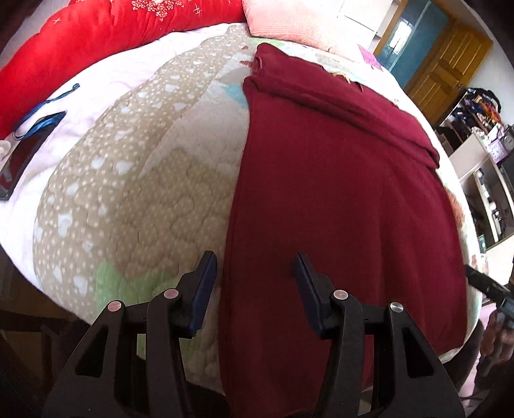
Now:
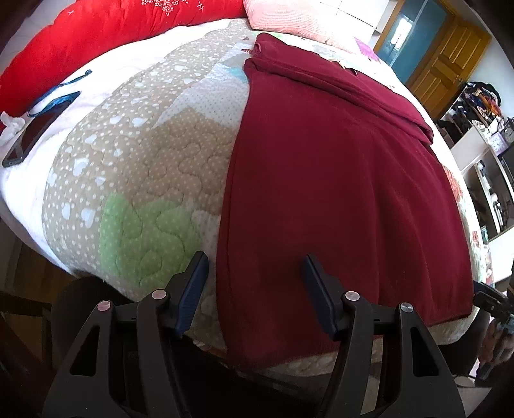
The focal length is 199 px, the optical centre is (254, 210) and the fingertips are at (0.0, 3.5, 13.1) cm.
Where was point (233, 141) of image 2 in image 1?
[232, 194]
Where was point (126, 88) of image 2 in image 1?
[110, 115]
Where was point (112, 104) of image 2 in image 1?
[94, 138]
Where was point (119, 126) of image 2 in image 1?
[102, 173]
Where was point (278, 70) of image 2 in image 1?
[281, 91]
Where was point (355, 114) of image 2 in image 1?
[361, 142]
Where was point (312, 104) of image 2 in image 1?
[319, 137]
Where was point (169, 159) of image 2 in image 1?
[160, 219]
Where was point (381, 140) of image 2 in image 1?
[387, 171]
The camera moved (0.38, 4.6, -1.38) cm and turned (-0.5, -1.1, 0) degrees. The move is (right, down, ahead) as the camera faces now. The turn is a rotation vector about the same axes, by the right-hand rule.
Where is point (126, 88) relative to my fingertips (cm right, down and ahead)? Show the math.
Same point in image 1: (110, 115)
Lens distortion: too large to triangulate
Depth ≈ 17.4 cm
Right of the camera ≈ -16.0 cm
Down from the camera ≈ -15.3 cm
Offset = (right, down, depth) - fingertips = (-16.0, -15.3, 17.4) - (0.0, 3.5, 13.1) = (-16.0, -18.8, 4.3) cm
Between the fingers? no
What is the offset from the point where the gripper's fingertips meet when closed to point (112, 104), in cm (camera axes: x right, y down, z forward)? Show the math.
Same point in image 1: (94, 138)
Lens distortion: too large to triangulate
Depth ≈ 15.4 cm
Right of the camera ≈ -15.7 cm
Down from the camera ≈ -11.8 cm
Offset = (right, down, depth) - fingertips = (-15.7, -11.8, 15.4) - (0.0, 3.5, 13.1) = (-15.7, -15.3, 2.3) cm
Between the fingers? no
